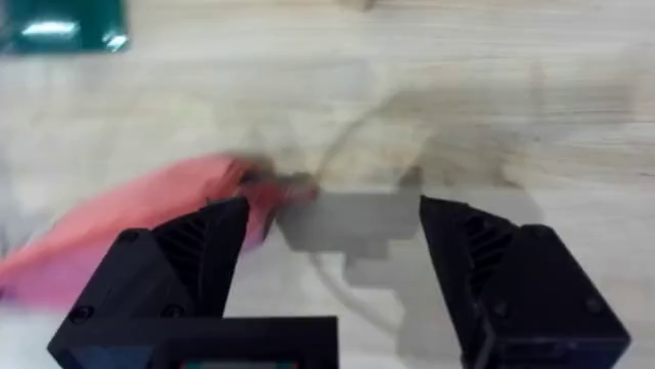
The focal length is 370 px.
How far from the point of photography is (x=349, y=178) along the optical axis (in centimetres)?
28.8

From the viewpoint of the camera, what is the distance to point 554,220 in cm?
26.4

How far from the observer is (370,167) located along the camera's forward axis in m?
0.285

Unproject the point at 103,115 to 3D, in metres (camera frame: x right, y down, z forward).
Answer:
(-0.197, -0.055, 0.323)

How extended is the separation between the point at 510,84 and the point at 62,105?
1.209 ft

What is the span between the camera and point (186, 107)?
308 millimetres

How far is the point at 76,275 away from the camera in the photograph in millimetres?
254

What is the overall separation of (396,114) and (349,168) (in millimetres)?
54

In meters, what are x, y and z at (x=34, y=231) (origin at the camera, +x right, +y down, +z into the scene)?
(-0.274, 0.048, 0.344)

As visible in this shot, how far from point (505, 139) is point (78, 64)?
1.165 ft

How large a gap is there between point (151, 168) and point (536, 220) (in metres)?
0.306

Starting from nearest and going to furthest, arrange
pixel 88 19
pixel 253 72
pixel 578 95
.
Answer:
pixel 578 95
pixel 253 72
pixel 88 19

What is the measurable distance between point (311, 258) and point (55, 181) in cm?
24.3

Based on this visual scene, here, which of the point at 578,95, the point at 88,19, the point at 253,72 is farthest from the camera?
the point at 88,19

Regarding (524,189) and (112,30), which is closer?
(524,189)

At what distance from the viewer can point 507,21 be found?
25.9cm

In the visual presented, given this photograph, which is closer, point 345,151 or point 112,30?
point 345,151

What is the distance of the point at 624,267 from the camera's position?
0.848 feet

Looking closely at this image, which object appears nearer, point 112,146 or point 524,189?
point 524,189

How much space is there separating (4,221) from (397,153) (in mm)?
366

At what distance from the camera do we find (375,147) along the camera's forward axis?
0.283 m

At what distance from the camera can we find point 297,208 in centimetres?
29.8

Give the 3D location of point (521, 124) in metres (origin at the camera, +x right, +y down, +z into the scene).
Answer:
(0.133, -0.038, 0.263)
